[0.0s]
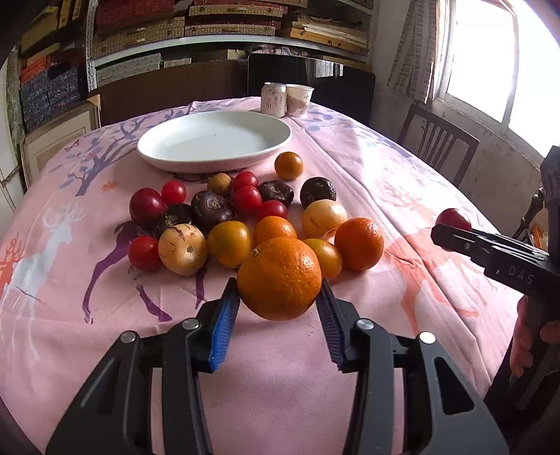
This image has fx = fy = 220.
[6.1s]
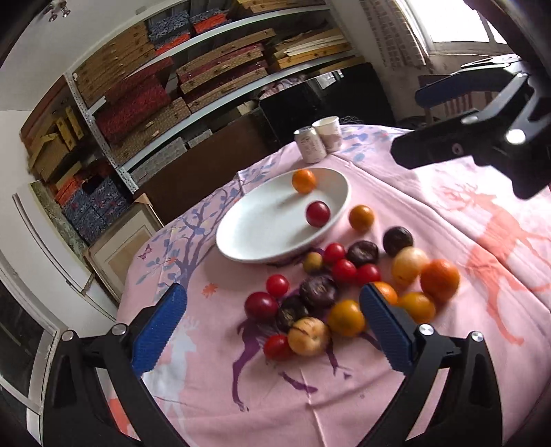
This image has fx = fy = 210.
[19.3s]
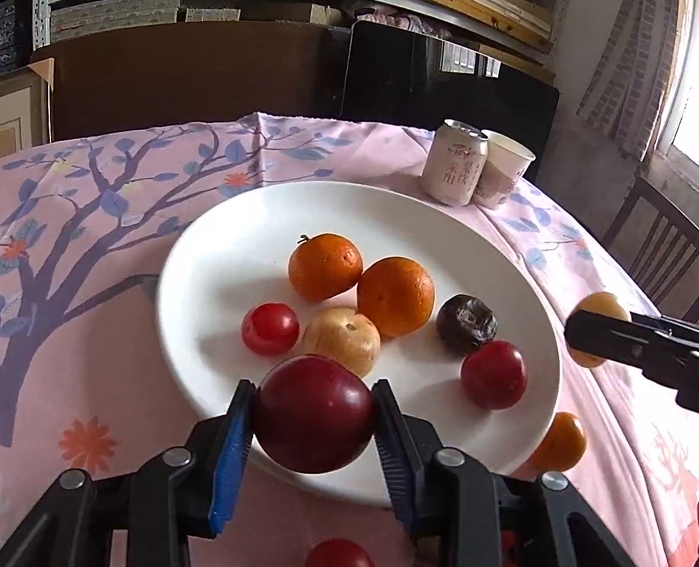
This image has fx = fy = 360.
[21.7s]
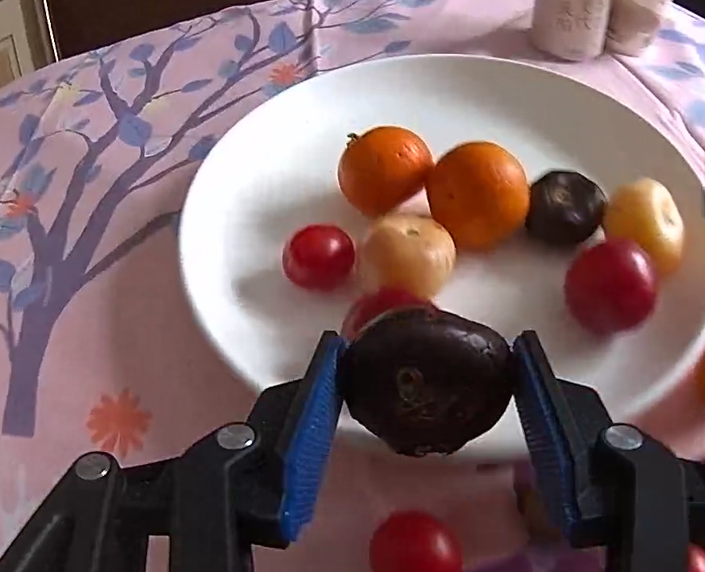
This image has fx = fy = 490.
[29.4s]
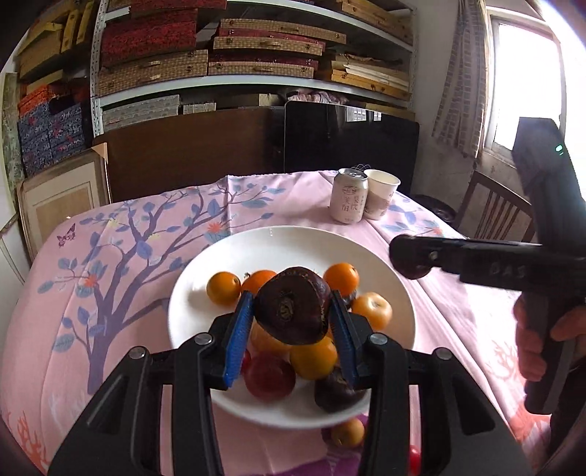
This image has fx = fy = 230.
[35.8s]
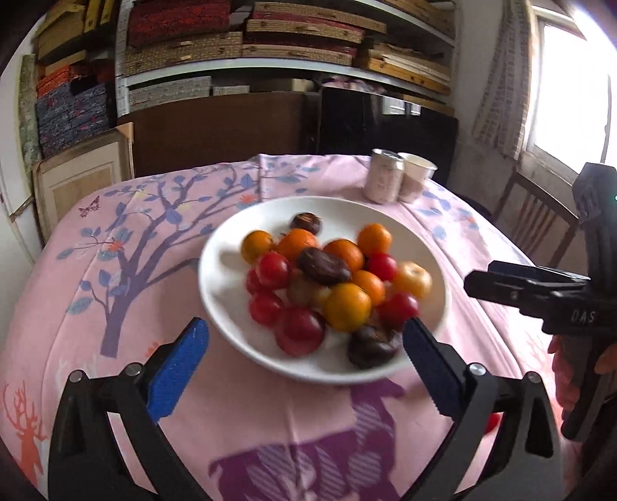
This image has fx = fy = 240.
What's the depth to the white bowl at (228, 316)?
About 18.6 cm.
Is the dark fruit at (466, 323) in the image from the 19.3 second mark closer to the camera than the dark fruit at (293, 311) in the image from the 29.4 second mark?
No.
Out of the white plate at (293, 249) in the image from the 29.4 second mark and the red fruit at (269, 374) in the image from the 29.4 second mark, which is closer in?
The red fruit.
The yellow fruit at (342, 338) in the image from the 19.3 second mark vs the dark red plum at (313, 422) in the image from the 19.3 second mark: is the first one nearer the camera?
No.
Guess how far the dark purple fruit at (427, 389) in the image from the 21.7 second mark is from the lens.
About 11.2 cm.
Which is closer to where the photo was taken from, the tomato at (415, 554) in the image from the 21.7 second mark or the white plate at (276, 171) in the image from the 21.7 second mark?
The tomato.
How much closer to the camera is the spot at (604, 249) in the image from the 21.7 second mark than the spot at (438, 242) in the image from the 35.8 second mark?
16.0 cm.
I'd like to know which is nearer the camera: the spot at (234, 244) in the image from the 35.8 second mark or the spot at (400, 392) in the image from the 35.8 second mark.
The spot at (400, 392) in the image from the 35.8 second mark.
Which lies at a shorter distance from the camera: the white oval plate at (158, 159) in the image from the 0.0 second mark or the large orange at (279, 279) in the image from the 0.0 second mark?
The large orange.
